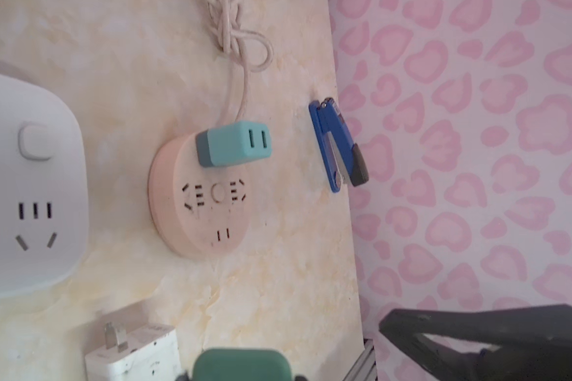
Prompt: In the camera image, which way should you not move to go from the plug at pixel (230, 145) toward the white charger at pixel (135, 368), right or left?
Response: right

Prompt: If you're looking at the white charger in the image and want to look at the plug next, which way do you shift your gaze, right or left?
Response: right

Prompt: Sliding a ruler held flat across the picture from its top edge downward, which of the white charger or the plug does the ruler reach first?
Response: the plug

Prompt: If the items were listed from top to bottom as they appear in the image, would the plug come before the white charger?
Response: yes

